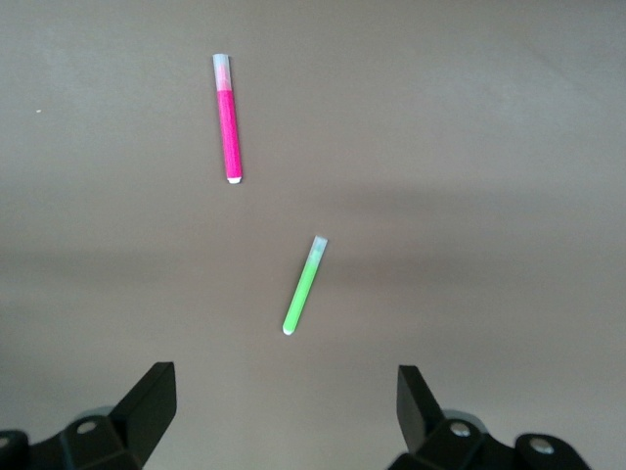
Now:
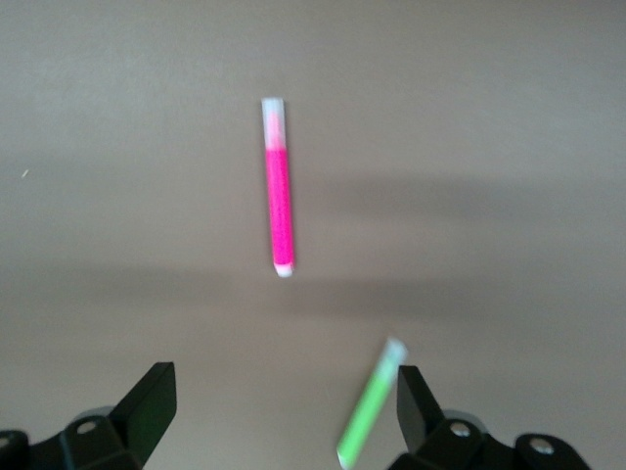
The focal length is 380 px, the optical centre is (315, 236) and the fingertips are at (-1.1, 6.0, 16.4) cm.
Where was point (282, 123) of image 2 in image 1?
[228, 73]
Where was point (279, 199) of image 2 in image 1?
[228, 128]
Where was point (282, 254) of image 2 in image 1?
[232, 169]
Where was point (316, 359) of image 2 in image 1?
[263, 252]
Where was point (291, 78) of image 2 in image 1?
[234, 41]
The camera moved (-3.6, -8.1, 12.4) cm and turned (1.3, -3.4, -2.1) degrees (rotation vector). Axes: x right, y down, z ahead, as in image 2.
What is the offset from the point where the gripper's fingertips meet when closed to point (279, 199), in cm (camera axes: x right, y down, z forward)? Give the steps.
Match in image 1: (228, 128)
Lens distortion: small
Corrected for the turn = (228, 128) rotated by (-1.3, 3.4, 2.1) degrees = (256, 136)
Parallax in y = 136 − 199 = -63 px
Pixels from centre = 136 − 236 = -100 px
Depth = (focal length × move down − pixels from centre × move ahead) / parallax = (380 × (-8.1) − (-100) × 12.4) / (-63) = (-3078 − (-1240)) / (-63) = -1838 / (-63) = 29.2 cm
Right of the camera = (x − centre x) × depth / focal length = (279 − 315) × 29.2 / 380 = -2.8 cm
Down from the camera = (y − centre y) × depth / focal length = (199 − 236) × 29.2 / 380 = -2.8 cm
Offset = (right, down, depth) − fingertips = (-2.8, -2.8, 29.2) − (-1.1, 6.0, 16.4) = (-1.7, -8.8, 12.8) cm
Is that point where the fingertips would close? no
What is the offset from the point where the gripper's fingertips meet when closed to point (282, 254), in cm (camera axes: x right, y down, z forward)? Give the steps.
Match in image 1: (232, 169)
Lens distortion: small
Corrected for the turn = (232, 169) rotated by (-1.3, 3.4, 2.1) degrees = (258, 176)
Parallax in y = 176 − 254 = -78 px
Pixels from centre = 176 − 236 = -60 px
Depth = (focal length × move down − pixels from centre × move ahead) / parallax = (380 × (-8.1) − (-60) × 12.4) / (-78) = (-3078 − (-744)) / (-78) = -2334 / (-78) = 29.9 cm
Right of the camera = (x − centre x) × depth / focal length = (282 − 315) × 29.9 / 380 = -2.6 cm
Down from the camera = (y − centre y) × depth / focal length = (254 − 236) × 29.9 / 380 = 1.4 cm
Offset = (right, down, depth) − fingertips = (-2.6, 1.4, 29.9) − (-1.1, 6.0, 16.4) = (-1.5, -4.6, 13.5) cm
Is that point where the fingertips would close? no
